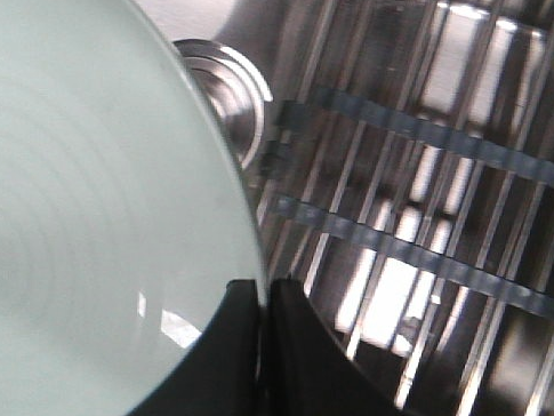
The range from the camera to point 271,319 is ten centimetres.
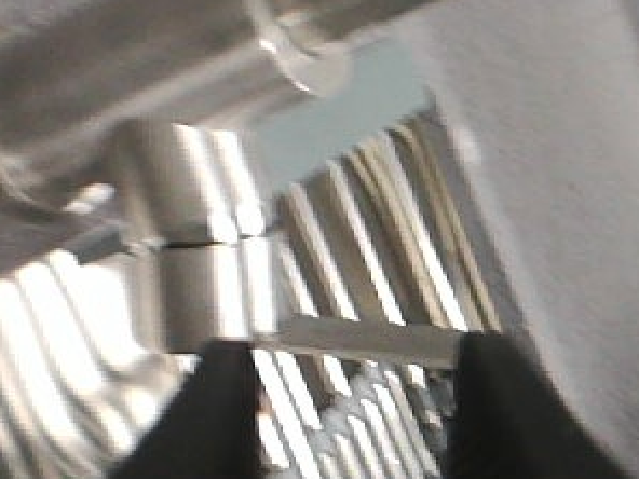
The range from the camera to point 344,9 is twenty-two centimetres.
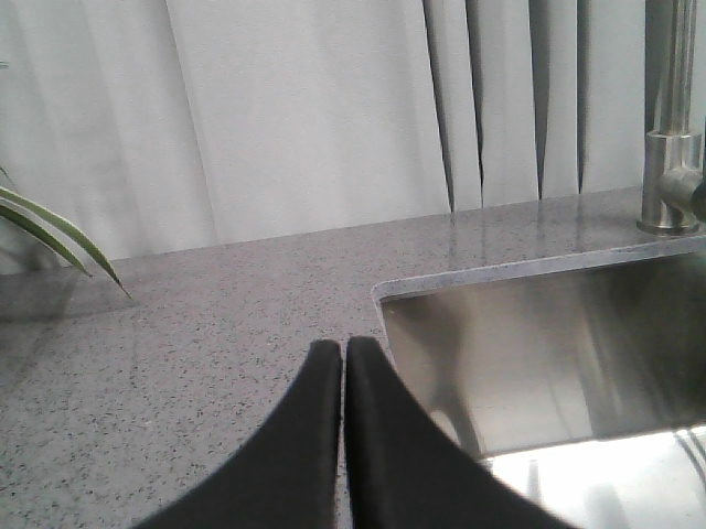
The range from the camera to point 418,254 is fifty-three centimetres.
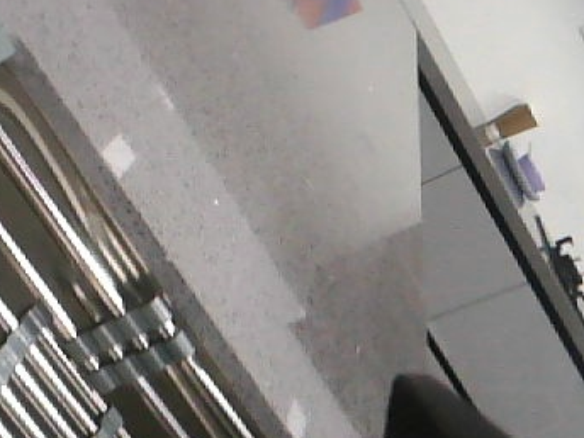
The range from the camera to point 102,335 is forty centimetres.
